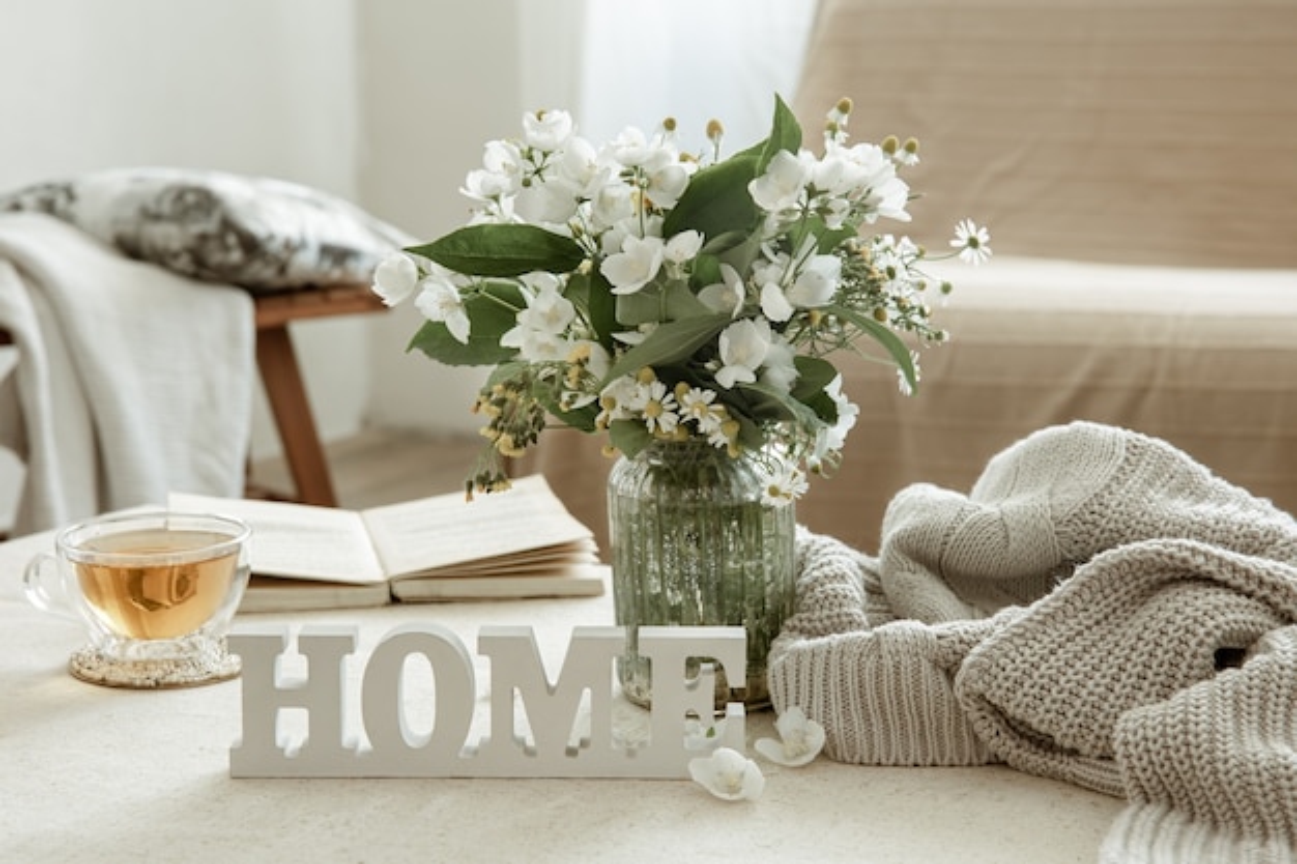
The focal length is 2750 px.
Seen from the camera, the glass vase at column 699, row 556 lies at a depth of 57.7 in.
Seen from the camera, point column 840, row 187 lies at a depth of 54.8 in.
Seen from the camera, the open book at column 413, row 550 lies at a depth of 68.6 in.
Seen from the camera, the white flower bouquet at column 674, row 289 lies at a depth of 54.9 in.
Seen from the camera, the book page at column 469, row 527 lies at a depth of 69.9 in.
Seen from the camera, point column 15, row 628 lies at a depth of 65.2 in.
